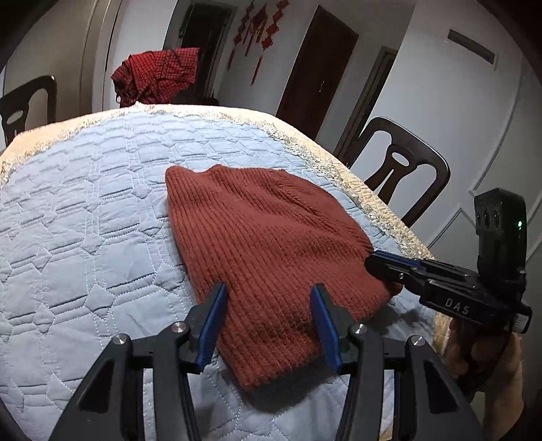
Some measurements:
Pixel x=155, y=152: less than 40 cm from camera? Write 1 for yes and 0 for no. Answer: 1
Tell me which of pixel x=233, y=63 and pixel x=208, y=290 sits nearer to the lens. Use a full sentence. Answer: Of the two, pixel x=233, y=63 and pixel x=208, y=290, the one nearest the camera is pixel x=208, y=290.
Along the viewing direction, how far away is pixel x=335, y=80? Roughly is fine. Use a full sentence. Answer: Along the camera's viewing axis, pixel x=335, y=80 is 223 cm out.
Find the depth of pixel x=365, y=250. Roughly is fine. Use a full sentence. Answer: The scene depth at pixel x=365, y=250 is 19 cm.
